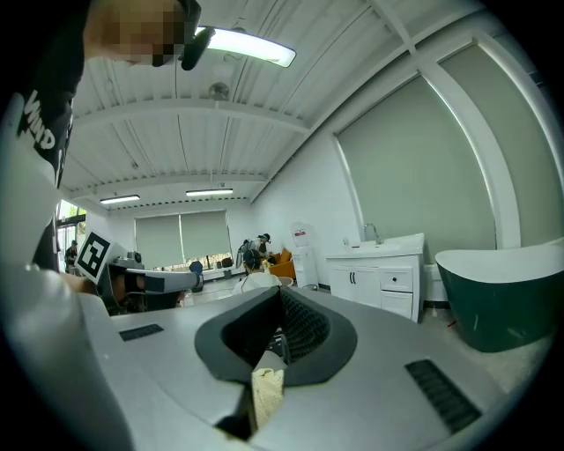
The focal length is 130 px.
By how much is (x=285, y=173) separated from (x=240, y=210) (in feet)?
7.386

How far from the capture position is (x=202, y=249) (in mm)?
3901

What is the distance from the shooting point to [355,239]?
1682mm

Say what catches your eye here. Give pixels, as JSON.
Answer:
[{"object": "small cream scrap", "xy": [267, 393]}]

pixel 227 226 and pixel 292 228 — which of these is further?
pixel 227 226

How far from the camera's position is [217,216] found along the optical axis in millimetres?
4272

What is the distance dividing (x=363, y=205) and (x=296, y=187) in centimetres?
139.7

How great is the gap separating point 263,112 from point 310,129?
79.4 cm

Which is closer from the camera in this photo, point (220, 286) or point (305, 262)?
point (305, 262)

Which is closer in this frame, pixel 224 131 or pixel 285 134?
pixel 224 131

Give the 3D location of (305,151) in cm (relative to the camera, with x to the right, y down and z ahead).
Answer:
(45.3, -137.7, 232.4)

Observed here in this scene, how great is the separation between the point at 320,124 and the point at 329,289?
2758 mm

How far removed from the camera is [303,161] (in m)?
2.403

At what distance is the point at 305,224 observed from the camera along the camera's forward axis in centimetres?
245.5

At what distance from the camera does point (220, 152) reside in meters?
2.276

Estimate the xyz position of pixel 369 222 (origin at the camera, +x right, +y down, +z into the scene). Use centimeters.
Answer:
(117.4, -2.1, 159.4)

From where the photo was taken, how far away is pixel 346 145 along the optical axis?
1.725 m

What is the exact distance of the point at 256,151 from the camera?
2480 mm
